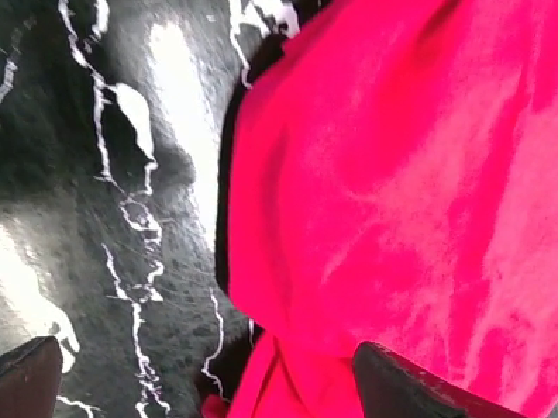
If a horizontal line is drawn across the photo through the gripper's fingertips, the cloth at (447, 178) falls above it.
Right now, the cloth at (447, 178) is 120mm from the gripper tips.
